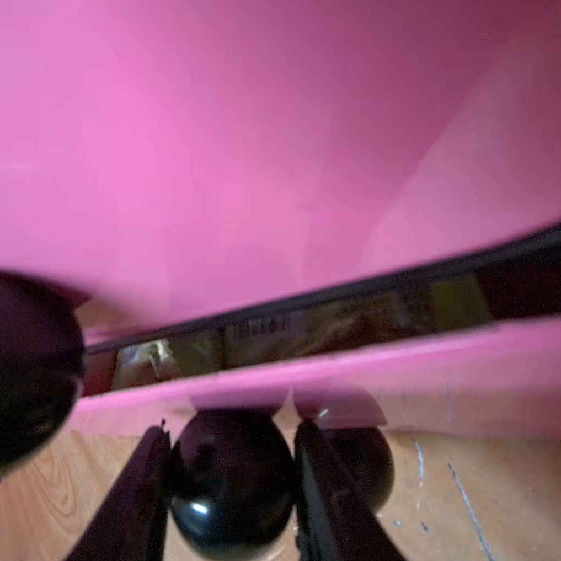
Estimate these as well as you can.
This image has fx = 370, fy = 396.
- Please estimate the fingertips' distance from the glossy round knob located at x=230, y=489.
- 2.0 centimetres
